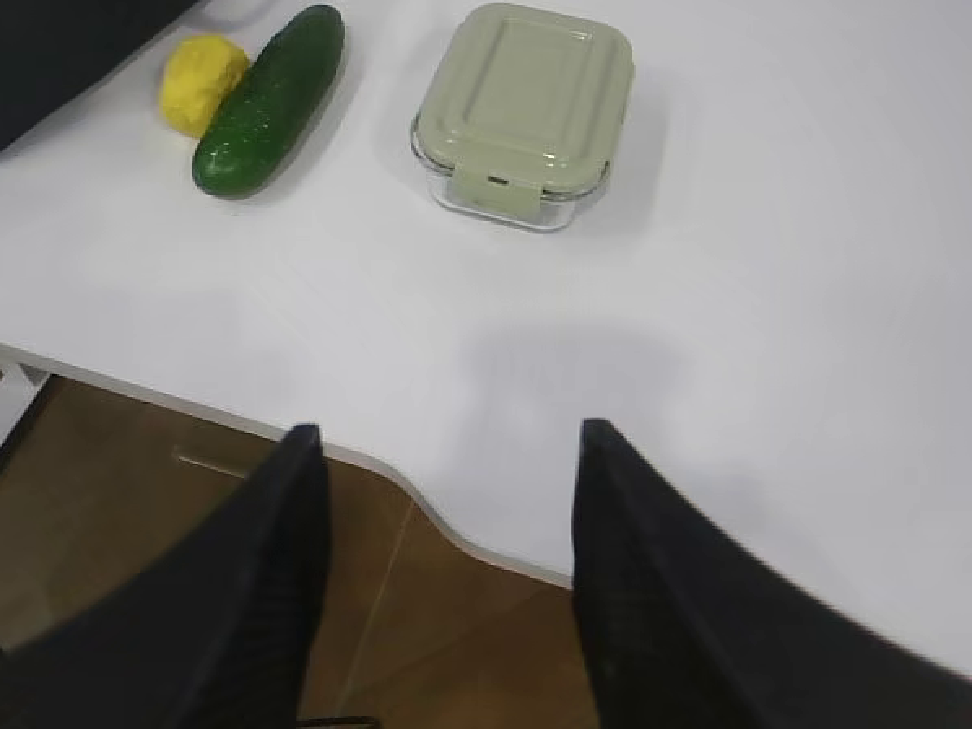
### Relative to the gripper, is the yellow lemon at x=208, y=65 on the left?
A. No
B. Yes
B

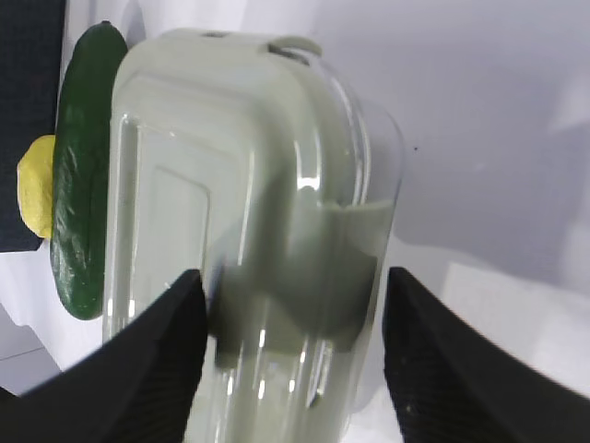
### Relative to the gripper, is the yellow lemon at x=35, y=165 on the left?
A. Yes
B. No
A

